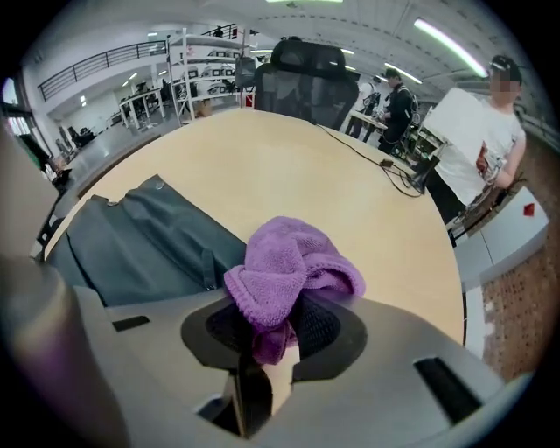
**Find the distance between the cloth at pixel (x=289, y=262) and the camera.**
8.5 cm from the camera.

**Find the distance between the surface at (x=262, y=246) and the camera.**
9.9 cm from the camera.

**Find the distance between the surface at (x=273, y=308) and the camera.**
6.8 cm from the camera.

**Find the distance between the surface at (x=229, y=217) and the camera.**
17.1 cm from the camera.

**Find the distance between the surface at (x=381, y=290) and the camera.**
13.5 cm from the camera.

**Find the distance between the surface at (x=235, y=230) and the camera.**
16.1 cm from the camera.

